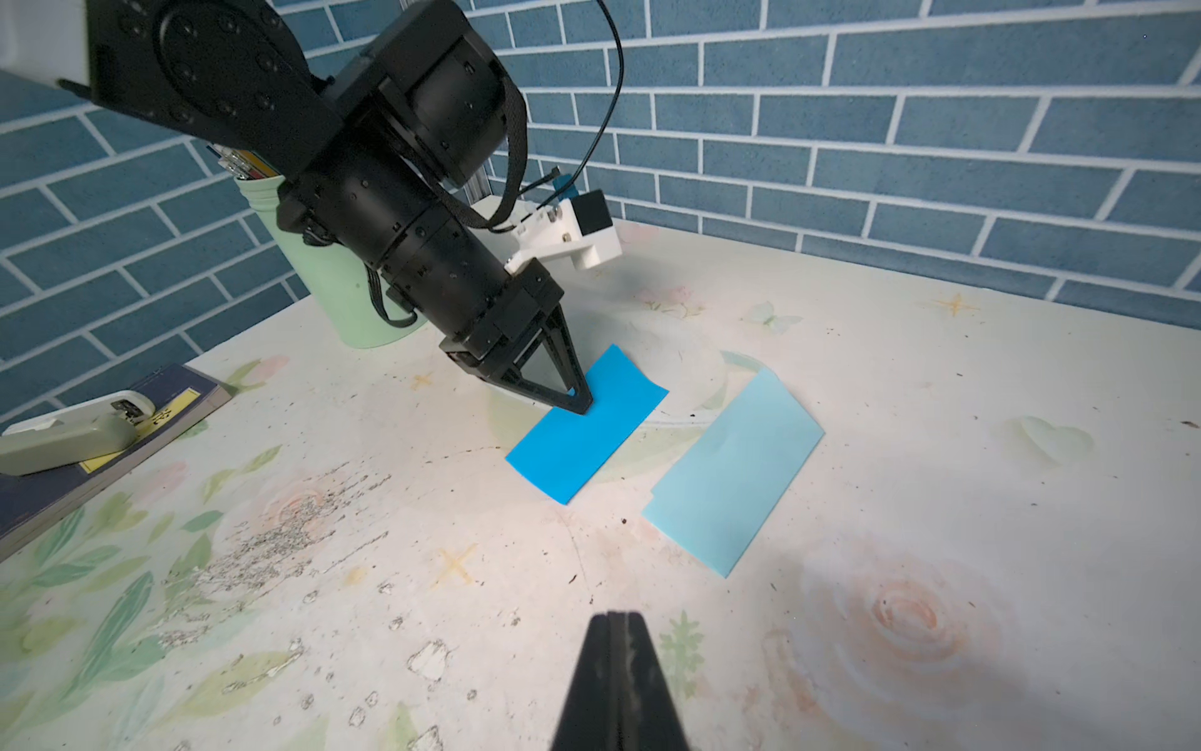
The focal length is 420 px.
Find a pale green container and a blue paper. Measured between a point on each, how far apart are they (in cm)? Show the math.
Pale green container: at (331, 272), depth ~ 38.9 cm
Blue paper: at (569, 444), depth ~ 29.9 cm
Offset across the image ~ 26.6 cm
Depth offset = 38.9 - 29.9 = 9.0 cm
Straight-line distance = sqrt(offset across the image**2 + depth offset**2) = sqrt(26.6**2 + 9.0**2) = 28.1 cm
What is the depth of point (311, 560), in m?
0.28
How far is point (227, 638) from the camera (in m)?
0.25
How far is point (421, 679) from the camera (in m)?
0.22
